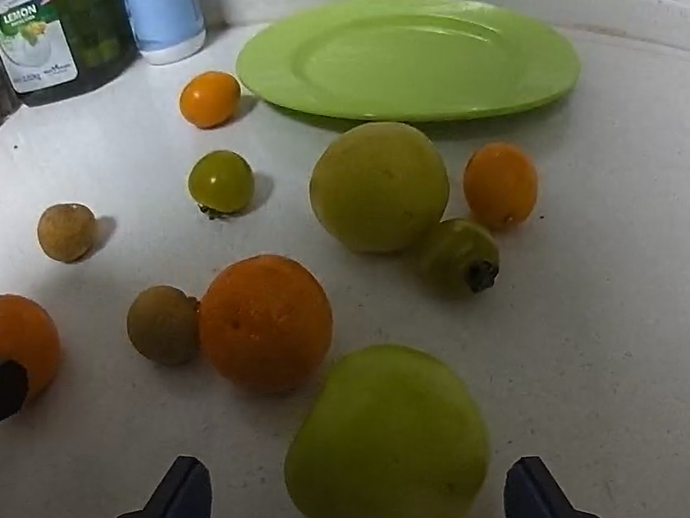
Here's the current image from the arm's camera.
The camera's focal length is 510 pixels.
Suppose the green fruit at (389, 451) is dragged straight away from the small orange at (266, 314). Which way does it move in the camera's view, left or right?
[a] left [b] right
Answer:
b
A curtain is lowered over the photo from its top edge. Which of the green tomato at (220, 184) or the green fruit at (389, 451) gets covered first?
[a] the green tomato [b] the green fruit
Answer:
a
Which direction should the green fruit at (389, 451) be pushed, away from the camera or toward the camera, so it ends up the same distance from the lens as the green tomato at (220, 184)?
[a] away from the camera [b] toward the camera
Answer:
a
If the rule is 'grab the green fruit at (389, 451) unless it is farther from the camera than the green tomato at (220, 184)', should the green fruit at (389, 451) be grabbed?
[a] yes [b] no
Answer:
a
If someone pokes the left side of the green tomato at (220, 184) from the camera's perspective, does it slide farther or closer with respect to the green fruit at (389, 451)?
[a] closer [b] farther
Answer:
a
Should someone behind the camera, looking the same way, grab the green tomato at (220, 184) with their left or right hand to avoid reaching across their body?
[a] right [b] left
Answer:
b
